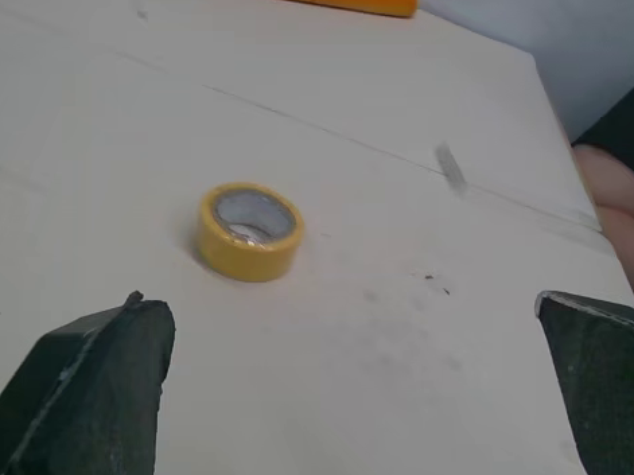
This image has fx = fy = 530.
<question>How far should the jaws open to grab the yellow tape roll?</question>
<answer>4.5 cm</answer>
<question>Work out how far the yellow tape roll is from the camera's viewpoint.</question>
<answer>24.7 cm</answer>
